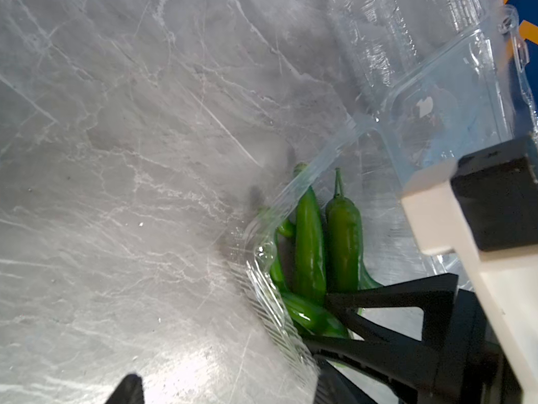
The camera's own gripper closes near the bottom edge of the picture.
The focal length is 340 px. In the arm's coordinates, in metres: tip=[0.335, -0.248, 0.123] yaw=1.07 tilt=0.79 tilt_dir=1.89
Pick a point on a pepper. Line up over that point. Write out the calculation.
Pepper: pixel (309, 234)
Going straight down, the gripper lands at: (120, 312)
Offset right in the image ≈ 0.118 m
Offset up in the image ≈ 0.036 m
Image right, in the arm's axes = (cos(yaw), sin(yaw)) = (cos(1.07), sin(1.07)) = (0.480, 0.877)
Image up, in the arm's axes = (-sin(yaw), cos(yaw)) = (-0.877, 0.480)
Move = offset right × image right + offset up × image up = 0.118 × (0.480, 0.877) + 0.036 × (-0.877, 0.480) = (0.025, 0.121) m
Target = tip + move = (0.335, -0.248) + (0.025, 0.121) = (0.360, -0.127) m
Length of the move = √(0.025² + 0.121²) = 0.124 m
Already lined up (within 0.02 m)? 0.124 ≥ 0.02, so no
